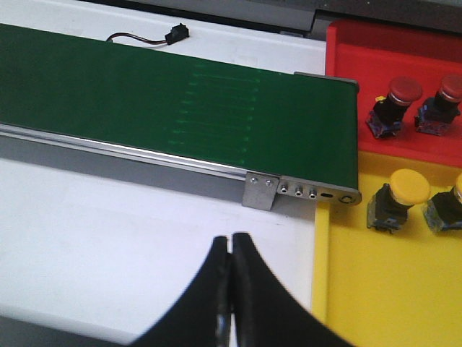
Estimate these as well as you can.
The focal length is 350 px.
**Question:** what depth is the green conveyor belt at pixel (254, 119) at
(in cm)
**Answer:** 38.7 centimeters

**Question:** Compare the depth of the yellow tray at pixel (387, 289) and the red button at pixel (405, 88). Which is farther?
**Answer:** the red button

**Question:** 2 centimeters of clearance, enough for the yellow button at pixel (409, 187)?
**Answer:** no

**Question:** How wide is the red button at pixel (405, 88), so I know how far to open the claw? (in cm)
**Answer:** 3.5 centimeters

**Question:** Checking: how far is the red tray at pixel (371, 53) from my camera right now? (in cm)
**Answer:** 56.5 centimeters

